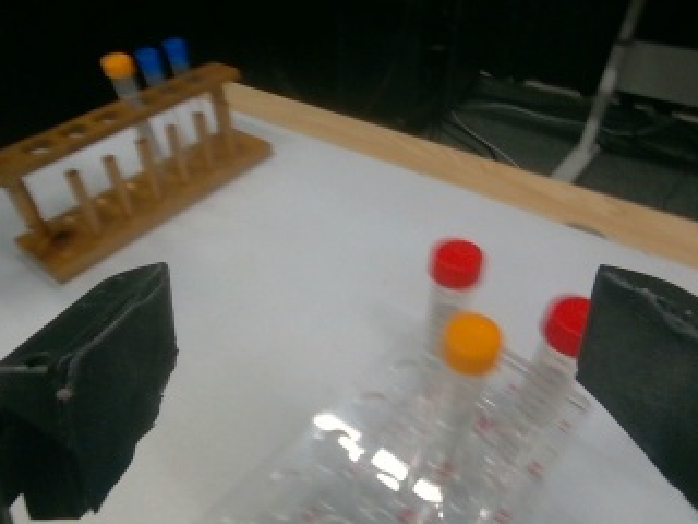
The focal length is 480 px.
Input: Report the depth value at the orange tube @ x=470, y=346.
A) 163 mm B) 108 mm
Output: A
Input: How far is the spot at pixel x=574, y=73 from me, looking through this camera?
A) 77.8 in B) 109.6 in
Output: A
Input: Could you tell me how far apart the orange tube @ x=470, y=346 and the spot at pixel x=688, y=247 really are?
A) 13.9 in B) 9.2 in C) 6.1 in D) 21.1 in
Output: A
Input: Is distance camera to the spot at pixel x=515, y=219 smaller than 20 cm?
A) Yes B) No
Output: B
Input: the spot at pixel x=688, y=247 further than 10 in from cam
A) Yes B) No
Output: A
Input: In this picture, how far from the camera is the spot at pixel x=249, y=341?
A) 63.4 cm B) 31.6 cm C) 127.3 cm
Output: B
